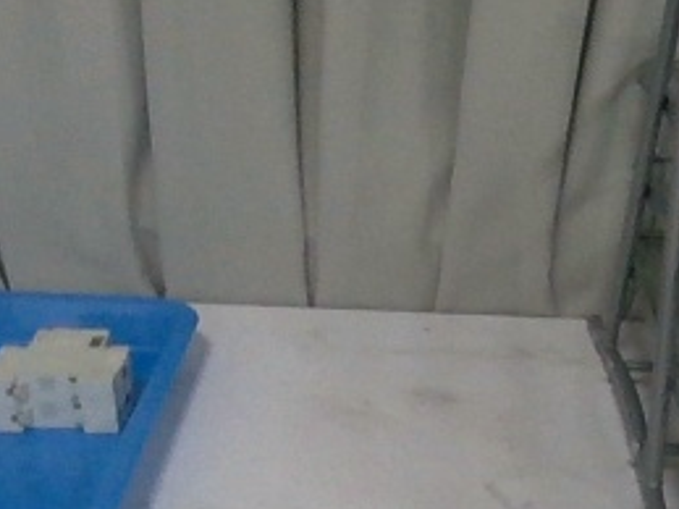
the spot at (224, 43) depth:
26.7 in.
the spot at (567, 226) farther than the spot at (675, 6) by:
6.2 in.
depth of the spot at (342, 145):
27.5 in.
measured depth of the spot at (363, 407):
25.3 in.
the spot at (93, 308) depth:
27.2 in.
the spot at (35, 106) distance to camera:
27.5 in.
